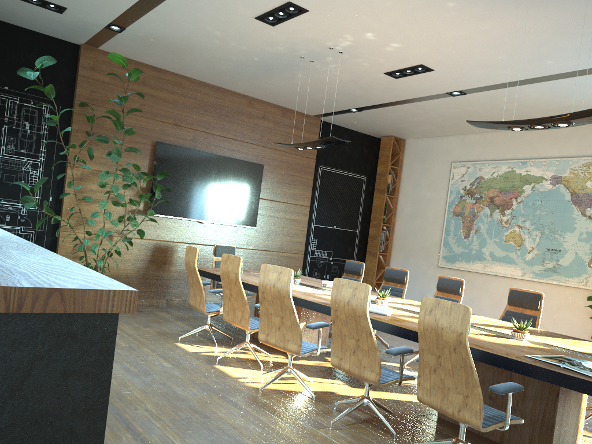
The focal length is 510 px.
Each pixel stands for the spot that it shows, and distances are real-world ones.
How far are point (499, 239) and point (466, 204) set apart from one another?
3.21ft

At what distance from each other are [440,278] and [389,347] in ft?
4.27

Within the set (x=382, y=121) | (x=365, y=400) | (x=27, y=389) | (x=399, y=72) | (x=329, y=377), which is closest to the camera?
(x=27, y=389)

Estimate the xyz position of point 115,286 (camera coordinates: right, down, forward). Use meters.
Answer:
(-0.44, 0.10, 1.25)

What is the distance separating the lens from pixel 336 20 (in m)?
5.42

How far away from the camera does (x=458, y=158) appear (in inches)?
390

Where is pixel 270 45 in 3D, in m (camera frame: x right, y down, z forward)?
(-0.31, -2.50, 6.40)

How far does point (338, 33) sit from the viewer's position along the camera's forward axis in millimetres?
5773

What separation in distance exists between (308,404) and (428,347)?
143 centimetres

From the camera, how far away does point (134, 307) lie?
1224 millimetres

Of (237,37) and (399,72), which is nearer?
(237,37)

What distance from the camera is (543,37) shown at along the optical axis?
5222 millimetres

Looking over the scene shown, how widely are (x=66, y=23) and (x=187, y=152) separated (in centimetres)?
249

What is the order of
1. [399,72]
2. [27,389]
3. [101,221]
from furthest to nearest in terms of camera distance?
[101,221], [399,72], [27,389]

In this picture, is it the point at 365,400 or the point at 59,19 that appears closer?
the point at 365,400

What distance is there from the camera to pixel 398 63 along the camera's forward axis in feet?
21.3

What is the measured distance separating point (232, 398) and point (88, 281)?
319 cm

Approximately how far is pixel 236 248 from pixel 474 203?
14.7 feet

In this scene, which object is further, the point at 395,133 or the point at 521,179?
the point at 395,133

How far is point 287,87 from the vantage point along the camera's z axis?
8.13m

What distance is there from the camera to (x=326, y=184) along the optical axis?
10352mm

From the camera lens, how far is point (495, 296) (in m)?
9.04

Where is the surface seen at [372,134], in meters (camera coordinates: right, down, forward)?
(1.62, -2.36, 10.86)
